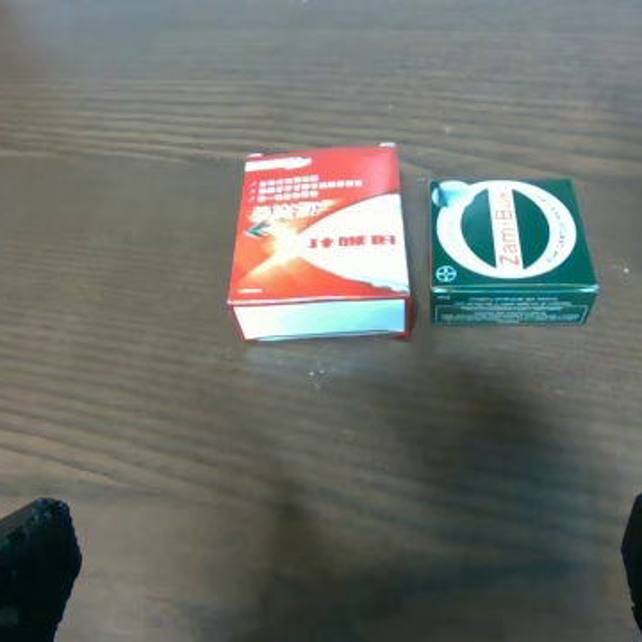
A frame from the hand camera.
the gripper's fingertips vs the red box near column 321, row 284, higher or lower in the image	Lower.
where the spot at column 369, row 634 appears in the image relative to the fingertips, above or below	Below.
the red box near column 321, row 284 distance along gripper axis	13.9 centimetres.
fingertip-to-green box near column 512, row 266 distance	15.9 centimetres.
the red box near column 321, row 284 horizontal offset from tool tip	0.5 centimetres left.
